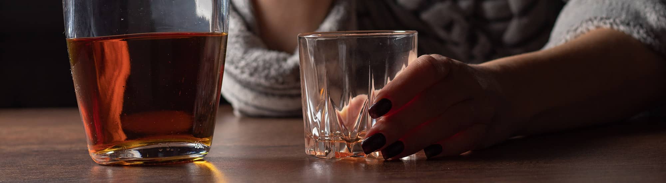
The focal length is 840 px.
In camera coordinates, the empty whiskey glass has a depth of 570 mm.
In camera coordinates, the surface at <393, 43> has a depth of 567 mm.
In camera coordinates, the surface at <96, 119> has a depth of 569 mm.
